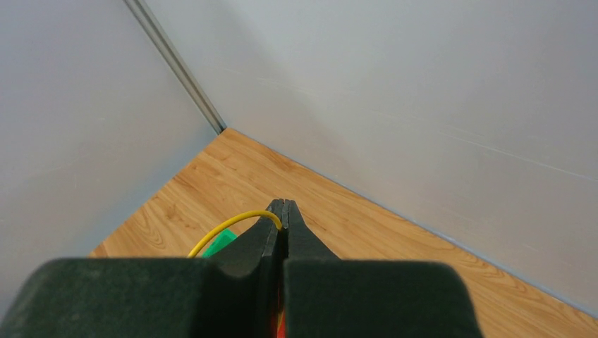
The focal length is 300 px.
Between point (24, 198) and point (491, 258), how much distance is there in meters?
0.892

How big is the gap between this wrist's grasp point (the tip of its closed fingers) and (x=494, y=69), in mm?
215

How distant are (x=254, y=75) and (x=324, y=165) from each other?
0.721 ft

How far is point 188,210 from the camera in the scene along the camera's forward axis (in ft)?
2.347

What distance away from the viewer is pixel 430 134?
34.5cm

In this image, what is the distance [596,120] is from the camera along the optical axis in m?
0.219

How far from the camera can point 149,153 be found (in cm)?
79.2

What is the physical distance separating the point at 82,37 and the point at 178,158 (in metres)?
0.358

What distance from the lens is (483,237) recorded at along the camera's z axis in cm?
42.1

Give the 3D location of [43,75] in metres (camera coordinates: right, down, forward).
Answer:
(-0.493, -0.179, 0.586)

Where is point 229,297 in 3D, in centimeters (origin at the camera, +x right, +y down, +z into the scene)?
(-1.0, 1.9, 4.3)

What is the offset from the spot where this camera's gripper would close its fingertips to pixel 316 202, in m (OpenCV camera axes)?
(0.047, 0.052, 0.467)

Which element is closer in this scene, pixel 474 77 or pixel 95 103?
pixel 474 77

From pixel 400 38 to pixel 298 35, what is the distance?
14.2 centimetres

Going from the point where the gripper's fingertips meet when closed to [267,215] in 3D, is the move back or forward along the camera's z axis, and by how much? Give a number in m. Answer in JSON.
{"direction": "back", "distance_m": 0.034}

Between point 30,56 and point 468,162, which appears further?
point 30,56

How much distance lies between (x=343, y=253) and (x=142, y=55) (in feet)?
2.036

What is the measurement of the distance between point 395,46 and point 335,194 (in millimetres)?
364

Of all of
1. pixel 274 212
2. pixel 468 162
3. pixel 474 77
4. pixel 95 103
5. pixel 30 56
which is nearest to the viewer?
pixel 274 212

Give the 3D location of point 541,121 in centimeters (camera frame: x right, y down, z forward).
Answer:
(20.2, -3.8, 24.7)

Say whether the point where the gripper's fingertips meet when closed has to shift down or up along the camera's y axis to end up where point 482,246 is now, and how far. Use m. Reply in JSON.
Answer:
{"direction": "down", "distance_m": 0.096}

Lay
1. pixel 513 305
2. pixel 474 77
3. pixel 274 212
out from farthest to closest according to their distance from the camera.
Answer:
1. pixel 513 305
2. pixel 474 77
3. pixel 274 212

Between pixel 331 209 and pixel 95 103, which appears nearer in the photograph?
pixel 331 209

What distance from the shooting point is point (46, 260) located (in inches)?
28.03

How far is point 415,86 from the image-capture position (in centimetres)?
31.0

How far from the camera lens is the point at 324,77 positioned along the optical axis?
40.5 cm

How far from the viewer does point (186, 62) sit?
729 millimetres
